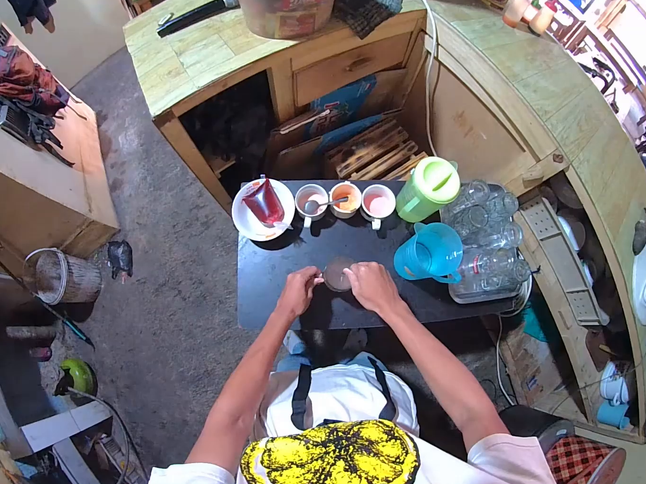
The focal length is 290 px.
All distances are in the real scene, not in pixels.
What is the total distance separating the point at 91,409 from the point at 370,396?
65.10 inches

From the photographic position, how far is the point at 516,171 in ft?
2.347

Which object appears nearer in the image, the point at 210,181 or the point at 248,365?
the point at 248,365

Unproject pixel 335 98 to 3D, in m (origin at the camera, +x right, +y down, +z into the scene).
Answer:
(0.039, -0.443, 0.828)

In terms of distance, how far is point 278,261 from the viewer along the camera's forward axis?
2.444ft

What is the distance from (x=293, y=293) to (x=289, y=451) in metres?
0.342

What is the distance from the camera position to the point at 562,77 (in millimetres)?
565

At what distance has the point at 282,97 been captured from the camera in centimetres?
69.1

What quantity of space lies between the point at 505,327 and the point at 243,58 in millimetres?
1536

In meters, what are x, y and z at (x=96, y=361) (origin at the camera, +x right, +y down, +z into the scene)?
(-1.304, 0.694, 1.204)

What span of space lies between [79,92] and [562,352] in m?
4.368

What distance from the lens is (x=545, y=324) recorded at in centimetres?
124.8

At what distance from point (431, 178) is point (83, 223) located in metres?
1.586

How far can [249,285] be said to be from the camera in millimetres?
724

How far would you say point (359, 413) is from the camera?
16.16 inches

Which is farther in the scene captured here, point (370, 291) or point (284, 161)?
point (284, 161)

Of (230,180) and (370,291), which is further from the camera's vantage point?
(230,180)

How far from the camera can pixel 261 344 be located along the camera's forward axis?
1.609 ft

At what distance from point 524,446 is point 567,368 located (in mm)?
1666

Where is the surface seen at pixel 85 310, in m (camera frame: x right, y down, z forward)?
(-1.663, 0.492, 1.505)

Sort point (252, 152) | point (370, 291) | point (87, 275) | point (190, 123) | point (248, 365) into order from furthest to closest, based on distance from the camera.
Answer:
1. point (87, 275)
2. point (252, 152)
3. point (190, 123)
4. point (370, 291)
5. point (248, 365)

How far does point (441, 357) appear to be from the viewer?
428 millimetres

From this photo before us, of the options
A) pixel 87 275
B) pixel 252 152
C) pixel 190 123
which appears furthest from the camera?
pixel 87 275
